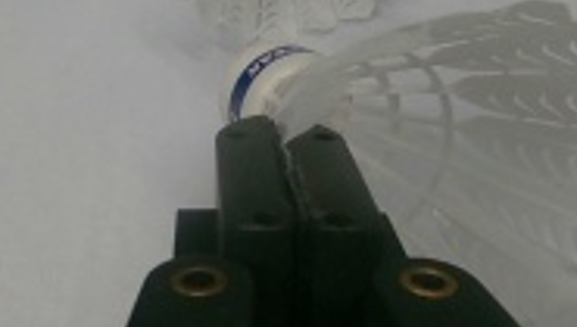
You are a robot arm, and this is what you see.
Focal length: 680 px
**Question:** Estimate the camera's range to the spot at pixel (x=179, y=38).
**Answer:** about 8.4 in

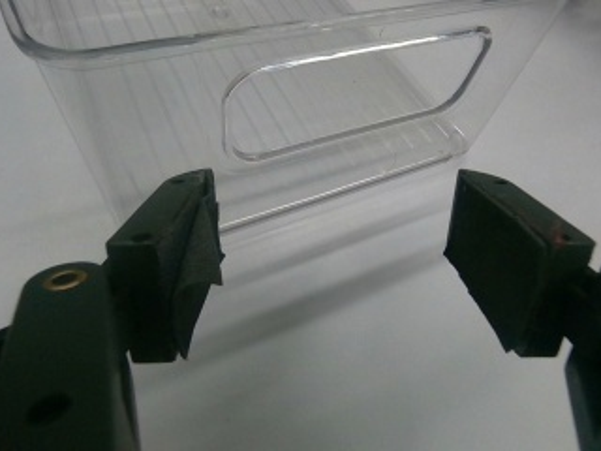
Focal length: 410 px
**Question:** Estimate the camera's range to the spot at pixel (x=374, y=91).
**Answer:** about 7.9 in

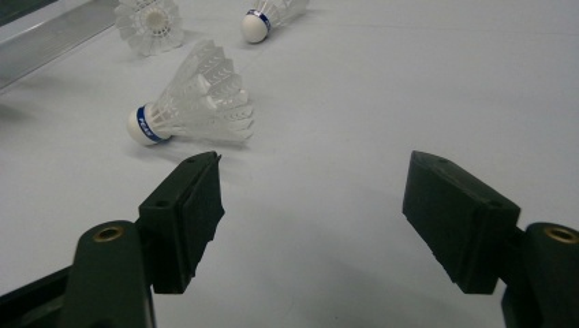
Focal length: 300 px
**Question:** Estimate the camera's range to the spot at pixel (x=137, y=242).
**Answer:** about 2.5 in

